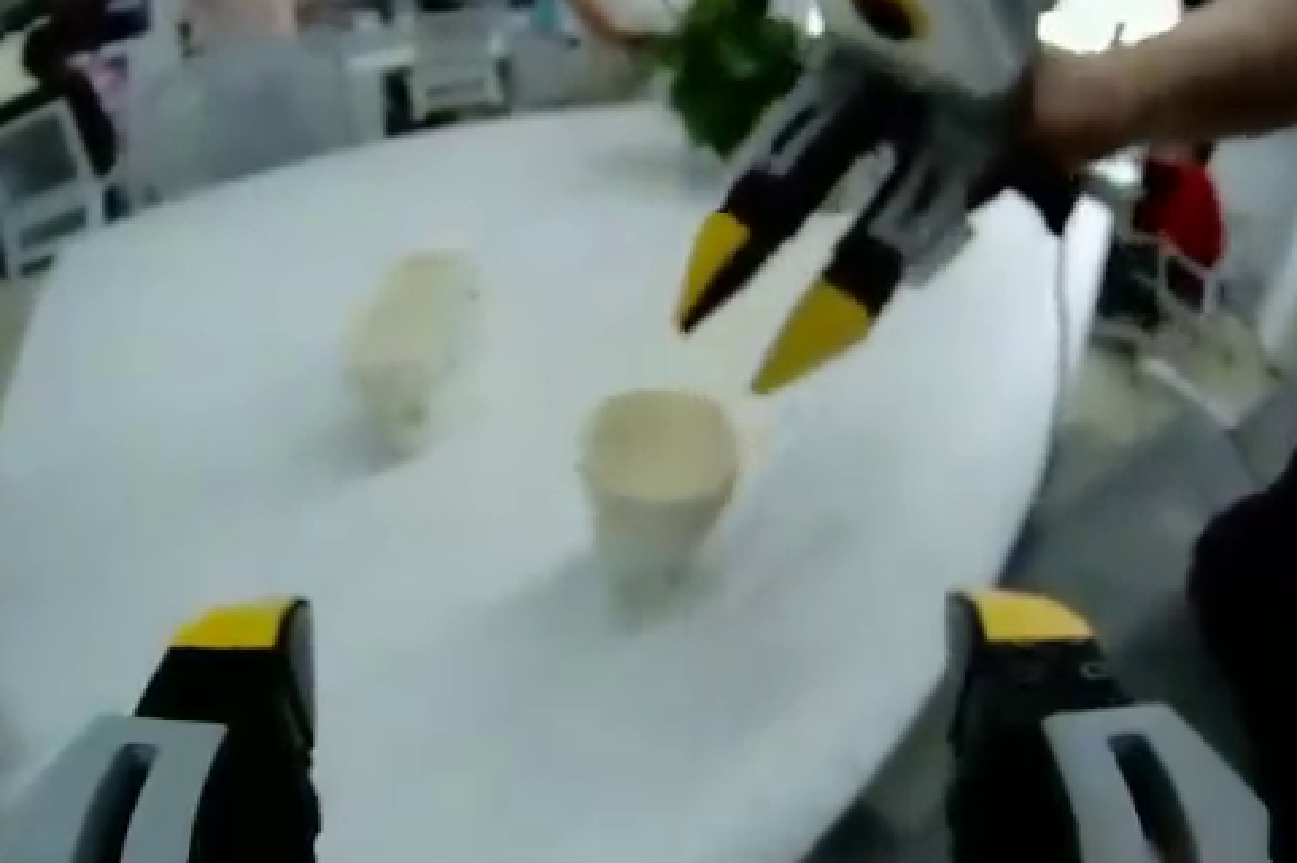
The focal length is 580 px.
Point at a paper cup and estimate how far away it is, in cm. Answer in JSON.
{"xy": [659, 449], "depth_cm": 25.9}
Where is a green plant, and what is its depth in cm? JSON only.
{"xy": [732, 57], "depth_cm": 70.6}
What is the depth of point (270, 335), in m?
0.471
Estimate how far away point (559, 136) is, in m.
1.096
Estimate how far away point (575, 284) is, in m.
0.576
